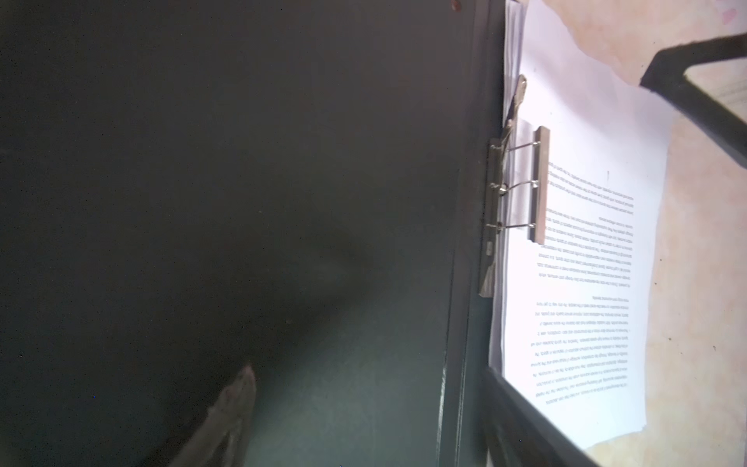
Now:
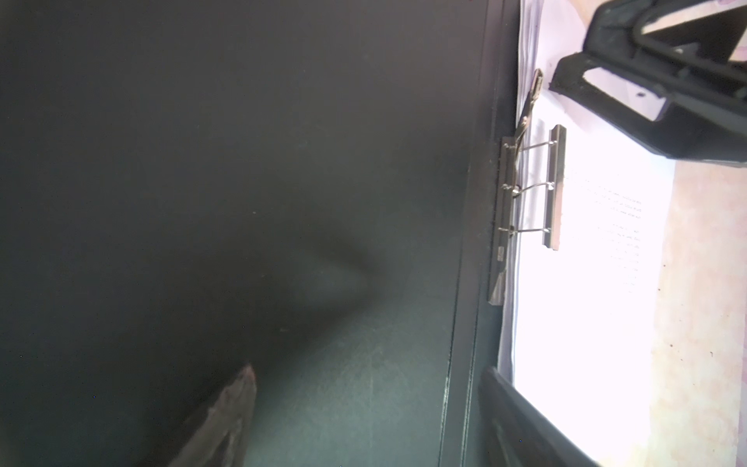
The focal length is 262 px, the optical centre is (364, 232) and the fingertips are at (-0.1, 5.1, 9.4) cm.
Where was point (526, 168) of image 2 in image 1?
[513, 167]
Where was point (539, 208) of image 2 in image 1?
[524, 205]
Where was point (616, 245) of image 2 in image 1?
[607, 239]
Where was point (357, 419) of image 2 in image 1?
[360, 408]
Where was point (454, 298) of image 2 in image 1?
[448, 291]
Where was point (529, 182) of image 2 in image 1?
[515, 180]
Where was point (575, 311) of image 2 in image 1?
[566, 303]
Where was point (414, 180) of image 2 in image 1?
[406, 181]
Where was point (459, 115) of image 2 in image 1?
[447, 120]
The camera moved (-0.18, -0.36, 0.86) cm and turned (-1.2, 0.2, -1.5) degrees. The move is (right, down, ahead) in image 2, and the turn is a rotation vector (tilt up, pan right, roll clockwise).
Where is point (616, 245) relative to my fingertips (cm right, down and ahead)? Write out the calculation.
In image 1: (607, 239)
Lens distortion: small
Corrected for the turn = (607, 239) rotated by (1.2, -0.2, 1.5) degrees = (605, 240)
Parallax in x = 605 - 616 = -11 px
Pixels from centre = 605 - 364 = 241 px
Depth = (focal length × move right - pixels from centre × move ahead) / parallax = (262 × (-0.18) - 241 × 0.86) / (-11) = (-47.16 - 207.26) / (-11) = -254.42 / (-11) = 23.1 cm
Right of the camera ≈ 22.3 cm
Down from the camera ≈ 1.0 cm
Offset = (right, down, depth) - fingertips = (22.3, 1.0, 23.1) - (-0.1, 5.1, 9.4) = (22.4, -4.1, 13.7) cm
Is that point where the fingertips would close? no
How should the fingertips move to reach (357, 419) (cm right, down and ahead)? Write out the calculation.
In image 1: (360, 408)
Lens distortion: small
Corrected for the turn = (360, 408) rotated by (1.2, -0.2, 1.5) degrees = (355, 400)
Parallax in y = 400 - 419 = -19 px
Pixels from centre = 400 - 232 = 168 px
Depth = (focal length × move down - pixels from centre × move ahead) / parallax = (262 × (-0.36) - 168 × 0.86) / (-19) = (-94.32 - 144.48) / (-19) = -238.8 / (-19) = 12.6 cm
Right of the camera ≈ -0.3 cm
Down from the camera ≈ 8.4 cm
Offset = (right, down, depth) - fingertips = (-0.3, 8.4, 12.6) - (-0.1, 5.1, 9.4) = (-0.2, 3.3, 3.2) cm
Is that point where the fingertips would close? no
